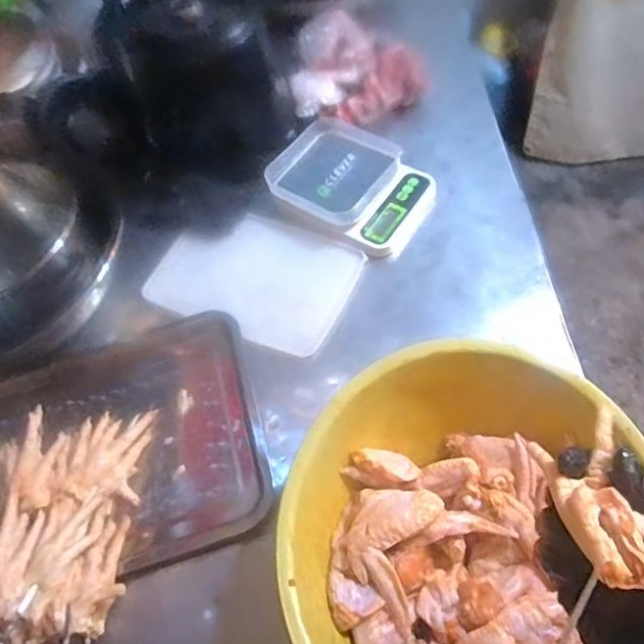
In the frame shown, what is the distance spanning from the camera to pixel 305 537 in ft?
1.59

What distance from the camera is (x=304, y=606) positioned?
451 millimetres

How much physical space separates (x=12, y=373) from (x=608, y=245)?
1524mm

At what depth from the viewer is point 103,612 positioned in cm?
54.6

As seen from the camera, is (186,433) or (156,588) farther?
(186,433)

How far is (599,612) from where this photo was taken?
32.2cm

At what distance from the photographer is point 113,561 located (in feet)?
1.82

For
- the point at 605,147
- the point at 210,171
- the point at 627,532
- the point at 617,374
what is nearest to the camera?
the point at 627,532

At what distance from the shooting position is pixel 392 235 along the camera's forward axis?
0.73m

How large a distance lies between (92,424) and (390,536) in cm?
36.0

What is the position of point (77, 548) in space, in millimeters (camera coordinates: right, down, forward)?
(-214, 201, 542)

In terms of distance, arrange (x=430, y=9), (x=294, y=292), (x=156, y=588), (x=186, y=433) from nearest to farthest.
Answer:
(x=156, y=588)
(x=186, y=433)
(x=294, y=292)
(x=430, y=9)

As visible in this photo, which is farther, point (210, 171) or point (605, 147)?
point (605, 147)

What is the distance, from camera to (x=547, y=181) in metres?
1.69

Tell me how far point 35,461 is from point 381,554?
1.158 ft

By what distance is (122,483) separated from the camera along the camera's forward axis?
0.61 m

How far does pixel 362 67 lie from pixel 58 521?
68.0 cm

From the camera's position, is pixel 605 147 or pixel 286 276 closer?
pixel 286 276

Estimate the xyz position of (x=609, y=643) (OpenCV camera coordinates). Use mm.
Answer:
(166, 184, 316)

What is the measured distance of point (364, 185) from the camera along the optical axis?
0.76 meters

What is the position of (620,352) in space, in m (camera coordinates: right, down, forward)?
(0.794, 0.080, 1.440)

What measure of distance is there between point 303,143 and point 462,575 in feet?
1.92

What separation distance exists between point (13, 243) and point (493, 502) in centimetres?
67.7
